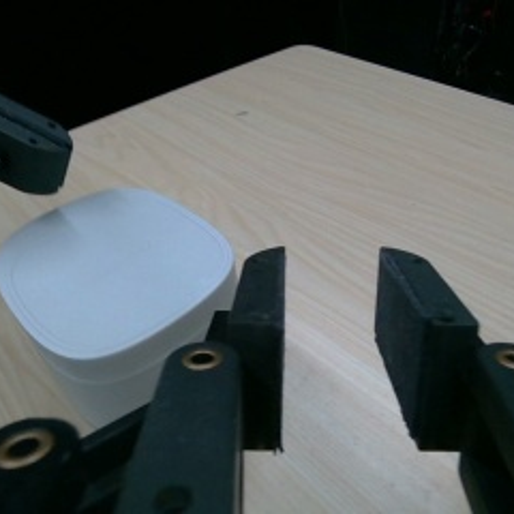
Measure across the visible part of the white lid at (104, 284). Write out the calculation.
Physical size ~ 7.2 cm
Edge pixels: (29, 333), (203, 221)
Apparent size = sqrt((203 - 29)**2 + (333 - 221)**2) = 207 px
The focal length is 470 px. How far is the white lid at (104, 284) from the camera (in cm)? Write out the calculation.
Distance = focal length * physical size / apparent size = 470 * 7.2 / 207 = 16.3 cm
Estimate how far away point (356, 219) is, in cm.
36.8
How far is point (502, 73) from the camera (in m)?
1.803
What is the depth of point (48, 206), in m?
0.392
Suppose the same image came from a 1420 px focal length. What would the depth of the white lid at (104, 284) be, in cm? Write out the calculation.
Distance = focal length * physical size / apparent size = 1420 * 7.2 / 207 = 49.4 cm
